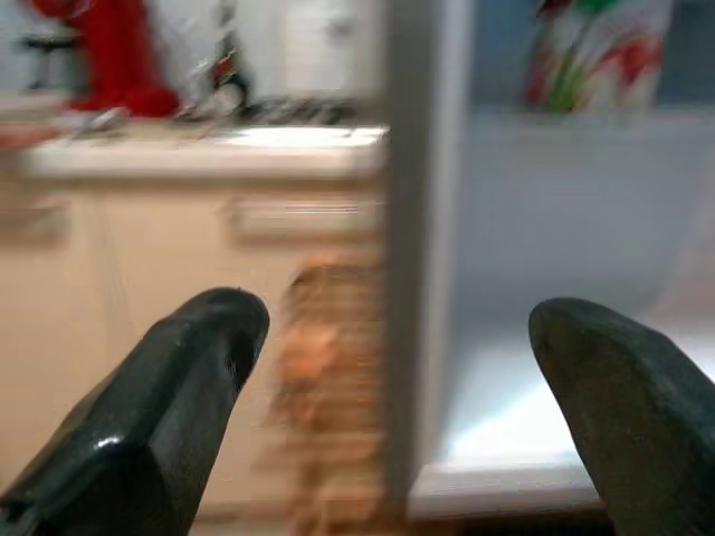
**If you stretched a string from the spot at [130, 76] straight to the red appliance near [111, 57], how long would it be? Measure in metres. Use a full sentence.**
The real-world distance between the spot at [130, 76] and the red appliance near [111, 57] is approximately 0.044 metres.

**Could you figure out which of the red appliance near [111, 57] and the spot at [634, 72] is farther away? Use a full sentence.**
Depth comparison of the red appliance near [111, 57] and the spot at [634, 72]: the farther is the red appliance near [111, 57].

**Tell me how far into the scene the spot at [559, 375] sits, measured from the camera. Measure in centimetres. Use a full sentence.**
Measured from the camera, the spot at [559, 375] is 9.2 centimetres away.

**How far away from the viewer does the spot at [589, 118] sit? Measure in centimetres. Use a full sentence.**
The camera is separated from the spot at [589, 118] by 30.2 centimetres.

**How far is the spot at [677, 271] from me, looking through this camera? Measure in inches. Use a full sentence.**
Measured from the camera, the spot at [677, 271] is 17.9 inches away.

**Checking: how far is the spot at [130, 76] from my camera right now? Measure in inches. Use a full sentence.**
From the lens, the spot at [130, 76] is about 33.8 inches away.

